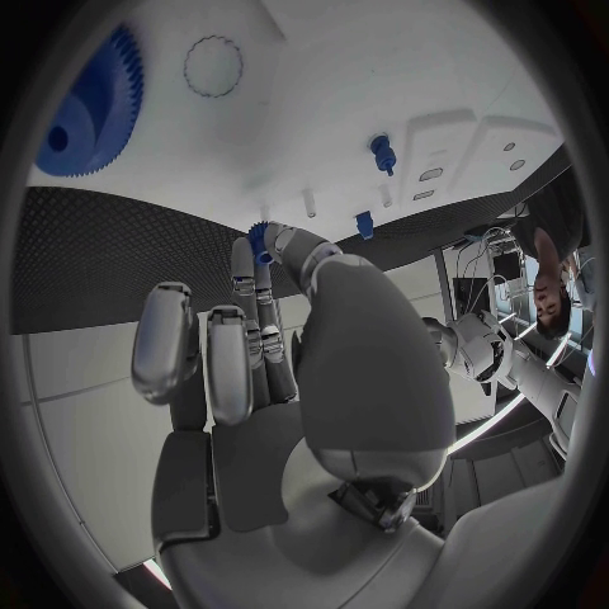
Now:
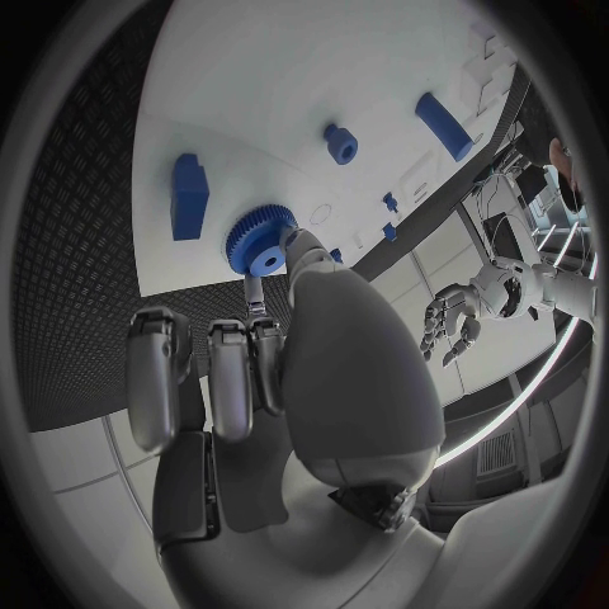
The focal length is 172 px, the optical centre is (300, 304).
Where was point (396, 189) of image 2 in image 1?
[398, 145]
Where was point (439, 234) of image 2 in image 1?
[408, 271]
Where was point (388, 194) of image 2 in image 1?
[384, 139]
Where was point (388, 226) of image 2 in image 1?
[366, 215]
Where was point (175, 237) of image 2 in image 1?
moved
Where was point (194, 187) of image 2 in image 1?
moved
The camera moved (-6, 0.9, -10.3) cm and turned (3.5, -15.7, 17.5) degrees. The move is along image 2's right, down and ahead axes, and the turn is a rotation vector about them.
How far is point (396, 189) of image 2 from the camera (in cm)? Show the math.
In image 1: (398, 145)
Lens distortion: too large to triangulate
Depth ≈ 18.5 cm
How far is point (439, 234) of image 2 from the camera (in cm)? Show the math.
In image 1: (408, 271)
Lens distortion: too large to triangulate
Depth ≈ 103.0 cm
